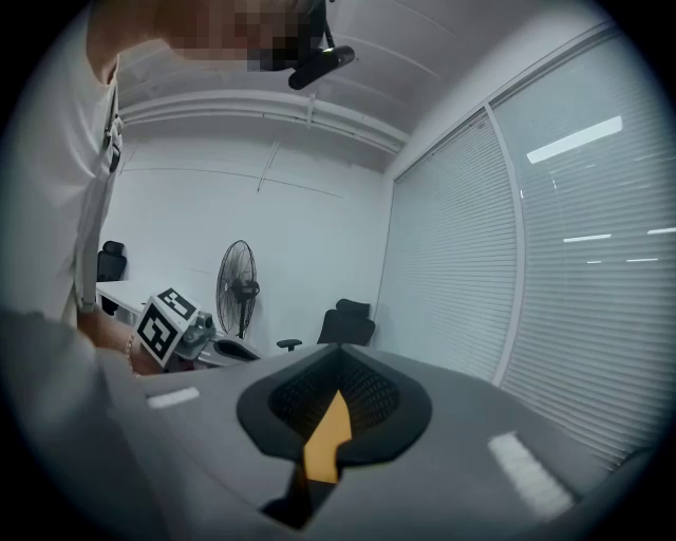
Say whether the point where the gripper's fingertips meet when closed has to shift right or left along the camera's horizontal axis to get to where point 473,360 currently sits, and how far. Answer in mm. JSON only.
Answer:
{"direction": "right", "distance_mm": 593}

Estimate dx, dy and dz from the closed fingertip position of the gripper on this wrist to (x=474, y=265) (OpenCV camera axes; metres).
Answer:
(0.645, -0.058, 0.515)

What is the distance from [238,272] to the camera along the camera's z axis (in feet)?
4.497

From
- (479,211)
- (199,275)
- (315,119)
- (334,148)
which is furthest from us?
(334,148)

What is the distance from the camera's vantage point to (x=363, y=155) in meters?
1.764

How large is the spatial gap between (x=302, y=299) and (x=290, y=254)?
47.7 centimetres

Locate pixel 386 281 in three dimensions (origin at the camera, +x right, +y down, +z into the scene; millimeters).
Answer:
(415, 133, 1390)

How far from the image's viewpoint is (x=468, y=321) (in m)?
0.596

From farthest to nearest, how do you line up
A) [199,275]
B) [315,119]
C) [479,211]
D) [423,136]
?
1. [199,275]
2. [315,119]
3. [423,136]
4. [479,211]

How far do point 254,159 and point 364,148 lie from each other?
136.7cm

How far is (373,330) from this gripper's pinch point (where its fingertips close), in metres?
1.386

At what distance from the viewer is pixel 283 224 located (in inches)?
61.19

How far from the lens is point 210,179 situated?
4.485 ft

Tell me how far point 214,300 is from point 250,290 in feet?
1.911

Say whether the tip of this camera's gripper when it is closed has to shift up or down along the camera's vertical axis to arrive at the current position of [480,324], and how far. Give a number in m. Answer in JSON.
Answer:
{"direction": "down", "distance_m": 0.200}

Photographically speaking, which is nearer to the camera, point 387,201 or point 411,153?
point 411,153

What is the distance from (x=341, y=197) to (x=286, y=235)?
733 millimetres

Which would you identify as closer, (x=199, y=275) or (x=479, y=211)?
(x=479, y=211)

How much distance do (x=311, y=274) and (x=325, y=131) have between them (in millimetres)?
1800

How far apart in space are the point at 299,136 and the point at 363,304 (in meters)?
2.090

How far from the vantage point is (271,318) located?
4.954 ft

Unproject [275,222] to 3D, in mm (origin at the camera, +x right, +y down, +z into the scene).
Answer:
(-661, -455, 1535)

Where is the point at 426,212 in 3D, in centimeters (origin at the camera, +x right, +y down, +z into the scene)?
(61.3, -38.2, 101.8)

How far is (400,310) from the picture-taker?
3.651 feet

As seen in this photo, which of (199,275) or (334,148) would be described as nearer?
(199,275)

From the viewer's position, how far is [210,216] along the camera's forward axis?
1379mm

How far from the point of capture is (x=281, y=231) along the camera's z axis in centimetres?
154.9
